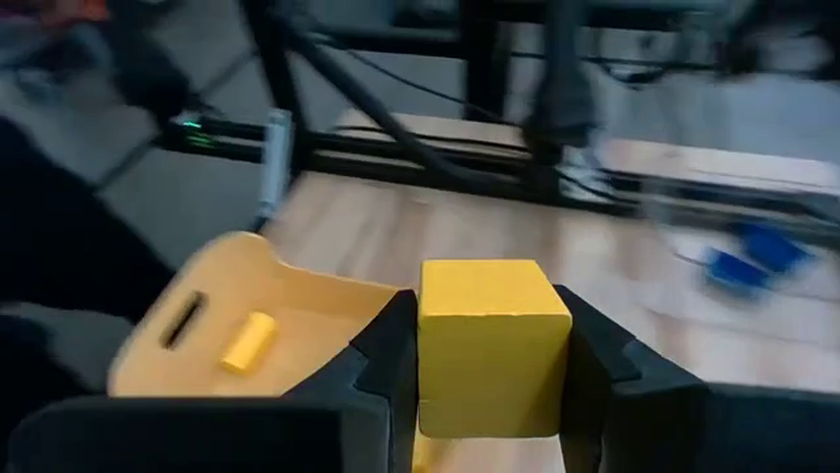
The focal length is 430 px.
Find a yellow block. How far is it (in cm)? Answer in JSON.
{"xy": [492, 344], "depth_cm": 8.3}
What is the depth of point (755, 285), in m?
0.463
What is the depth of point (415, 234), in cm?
57.3
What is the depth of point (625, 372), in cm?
6.5
